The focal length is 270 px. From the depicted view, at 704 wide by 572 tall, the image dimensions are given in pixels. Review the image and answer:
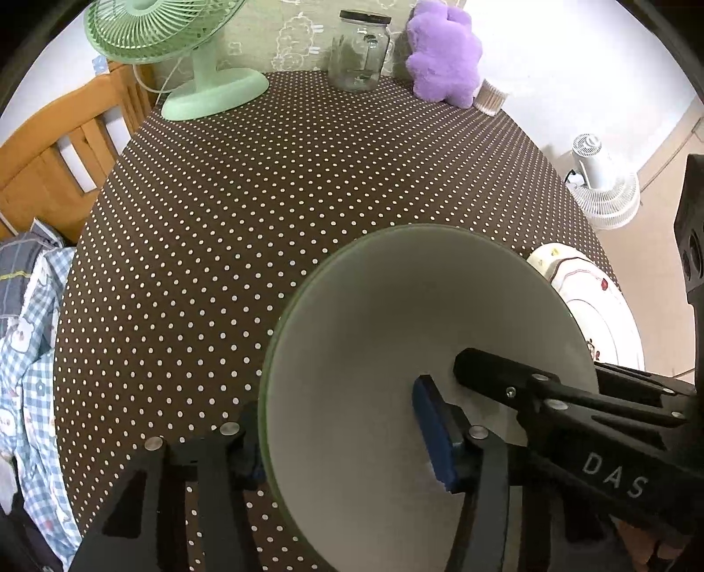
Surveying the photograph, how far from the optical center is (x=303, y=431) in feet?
0.25

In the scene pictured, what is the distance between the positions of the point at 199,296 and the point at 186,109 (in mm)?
300

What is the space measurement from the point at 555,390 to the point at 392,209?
194 millimetres

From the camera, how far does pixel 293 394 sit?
0.243 ft

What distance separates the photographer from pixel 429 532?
77 millimetres

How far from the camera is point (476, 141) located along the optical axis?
31.5 cm

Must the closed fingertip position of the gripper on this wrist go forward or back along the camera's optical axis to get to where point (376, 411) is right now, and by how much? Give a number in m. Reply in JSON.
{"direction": "back", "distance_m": 0.027}

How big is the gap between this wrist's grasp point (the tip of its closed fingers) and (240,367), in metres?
0.08

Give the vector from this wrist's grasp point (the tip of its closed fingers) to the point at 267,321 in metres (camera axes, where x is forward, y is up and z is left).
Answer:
(0.040, 0.025, 0.057)

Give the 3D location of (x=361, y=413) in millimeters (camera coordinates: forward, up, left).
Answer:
(99, -42, -3)

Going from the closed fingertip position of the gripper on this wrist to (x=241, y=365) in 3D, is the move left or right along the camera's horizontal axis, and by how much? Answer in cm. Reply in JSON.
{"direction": "left", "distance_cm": 7.1}

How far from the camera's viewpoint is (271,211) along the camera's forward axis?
0.20m

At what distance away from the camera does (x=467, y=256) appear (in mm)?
99

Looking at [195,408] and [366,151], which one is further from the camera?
[366,151]

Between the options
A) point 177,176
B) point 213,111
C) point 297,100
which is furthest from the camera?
point 297,100

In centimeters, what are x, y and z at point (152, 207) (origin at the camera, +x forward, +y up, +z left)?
(19.0, 9.3, 19.0)

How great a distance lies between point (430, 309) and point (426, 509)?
0.09 m

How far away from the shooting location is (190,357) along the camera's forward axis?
15.2 cm

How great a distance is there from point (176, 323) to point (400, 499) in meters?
0.17

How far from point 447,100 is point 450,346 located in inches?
18.18

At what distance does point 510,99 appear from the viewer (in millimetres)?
427

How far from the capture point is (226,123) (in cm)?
24.8

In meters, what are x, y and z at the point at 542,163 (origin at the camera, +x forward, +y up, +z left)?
(0.349, 0.259, -0.338)

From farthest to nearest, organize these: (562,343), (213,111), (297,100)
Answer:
(297,100) → (213,111) → (562,343)

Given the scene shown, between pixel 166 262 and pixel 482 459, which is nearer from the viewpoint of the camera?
pixel 482 459

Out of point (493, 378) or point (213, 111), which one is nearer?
point (493, 378)

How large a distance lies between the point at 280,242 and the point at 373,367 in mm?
130
